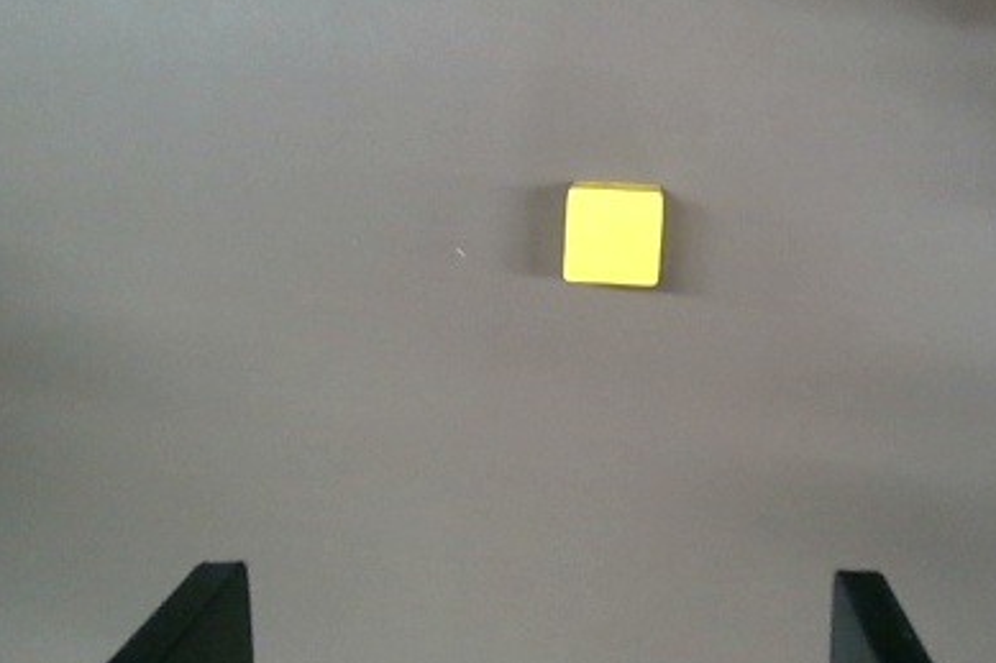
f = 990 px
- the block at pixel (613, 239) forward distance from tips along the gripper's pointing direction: 35 centimeters
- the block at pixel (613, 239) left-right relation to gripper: Right
